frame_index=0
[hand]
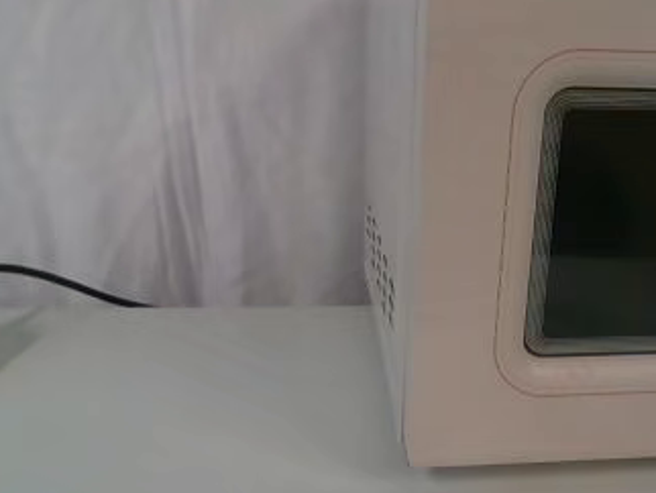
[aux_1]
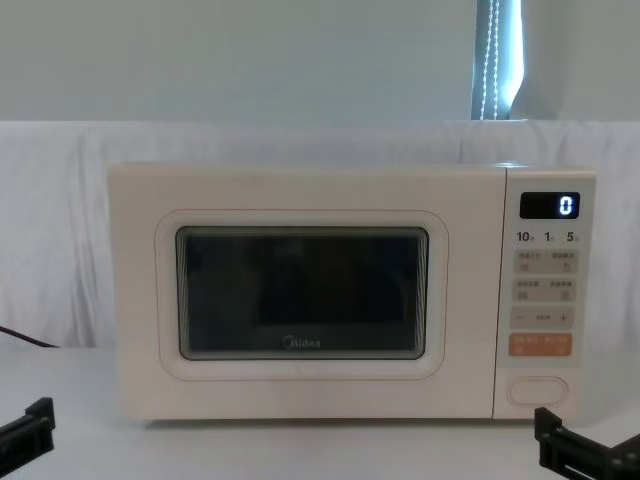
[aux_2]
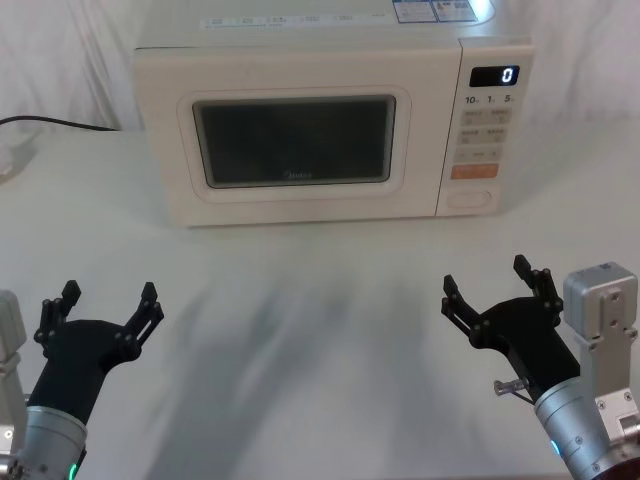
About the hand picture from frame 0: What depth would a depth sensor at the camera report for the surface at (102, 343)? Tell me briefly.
Looks like 576 mm.
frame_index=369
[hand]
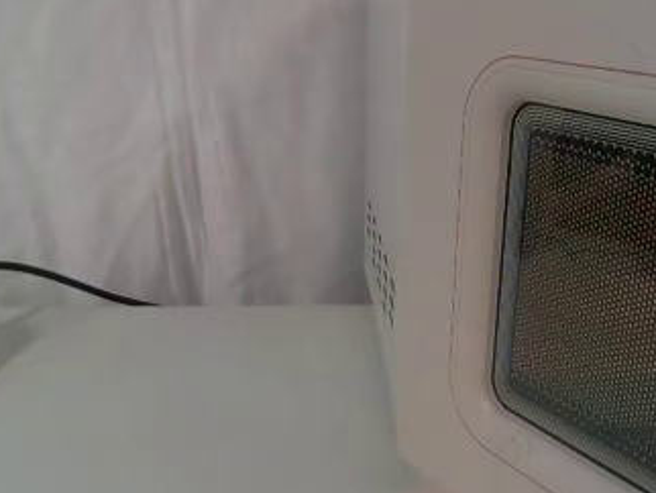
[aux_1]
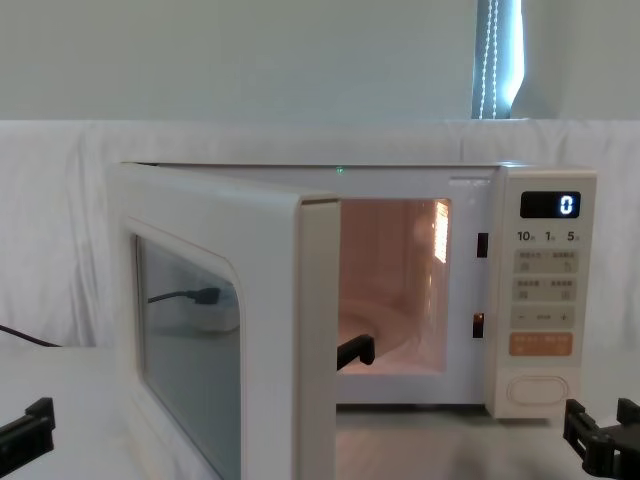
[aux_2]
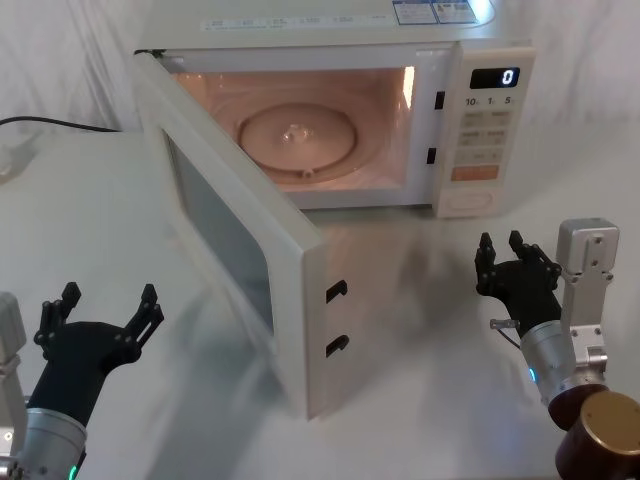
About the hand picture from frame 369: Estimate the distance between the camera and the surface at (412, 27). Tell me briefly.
About 328 mm from the camera.
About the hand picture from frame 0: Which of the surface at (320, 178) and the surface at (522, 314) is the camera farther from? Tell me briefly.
My answer is the surface at (320, 178).
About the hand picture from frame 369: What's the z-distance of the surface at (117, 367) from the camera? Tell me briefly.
It's about 534 mm away.
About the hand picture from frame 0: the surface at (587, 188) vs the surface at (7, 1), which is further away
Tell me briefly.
The surface at (7, 1) is the more distant one.
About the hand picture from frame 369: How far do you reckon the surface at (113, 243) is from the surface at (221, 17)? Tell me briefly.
Straight line: 203 mm.
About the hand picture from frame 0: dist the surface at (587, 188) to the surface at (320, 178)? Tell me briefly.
My estimate is 351 mm.
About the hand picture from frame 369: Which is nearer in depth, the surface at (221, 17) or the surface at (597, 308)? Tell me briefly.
It looks like the surface at (597, 308) is nearer.
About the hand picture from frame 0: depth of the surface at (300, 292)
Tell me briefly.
707 mm or so.
